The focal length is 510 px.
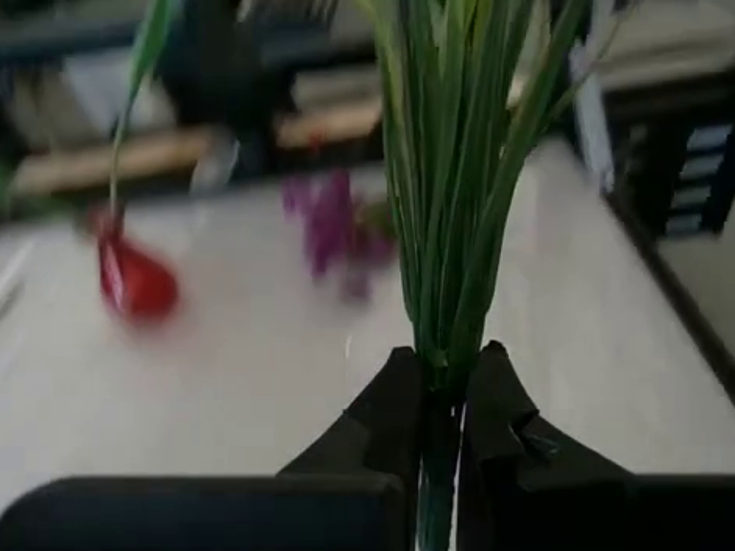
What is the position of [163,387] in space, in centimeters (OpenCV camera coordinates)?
(-16.9, 9.3, 41.8)

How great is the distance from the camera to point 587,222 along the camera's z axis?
47.4 centimetres

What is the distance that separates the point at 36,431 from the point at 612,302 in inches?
18.73

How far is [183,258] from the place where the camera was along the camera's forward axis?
0.542m

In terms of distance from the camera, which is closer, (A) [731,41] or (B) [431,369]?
(B) [431,369]

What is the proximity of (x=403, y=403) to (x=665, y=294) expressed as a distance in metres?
0.395

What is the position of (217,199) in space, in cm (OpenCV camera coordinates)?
(-18.0, -9.2, 61.4)

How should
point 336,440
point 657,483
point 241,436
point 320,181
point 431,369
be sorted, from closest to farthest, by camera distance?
point 657,483
point 336,440
point 431,369
point 241,436
point 320,181

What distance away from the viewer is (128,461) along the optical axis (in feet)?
1.225

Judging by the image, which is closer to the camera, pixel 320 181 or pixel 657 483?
pixel 657 483

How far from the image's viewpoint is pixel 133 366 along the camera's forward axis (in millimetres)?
442

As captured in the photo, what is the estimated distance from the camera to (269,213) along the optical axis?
0.576 meters

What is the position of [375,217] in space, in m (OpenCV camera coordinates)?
(0.008, -0.054, 0.480)

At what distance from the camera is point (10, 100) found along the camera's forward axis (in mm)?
921

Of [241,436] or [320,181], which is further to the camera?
[320,181]

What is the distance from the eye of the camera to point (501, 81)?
0.103 meters

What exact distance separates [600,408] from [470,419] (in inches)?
12.20

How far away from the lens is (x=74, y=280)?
0.548m

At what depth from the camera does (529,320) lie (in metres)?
0.401

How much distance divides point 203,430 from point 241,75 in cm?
34.8

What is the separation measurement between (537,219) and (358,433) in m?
0.459

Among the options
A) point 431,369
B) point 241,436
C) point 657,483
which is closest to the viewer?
point 657,483

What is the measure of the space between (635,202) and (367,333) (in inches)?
16.80
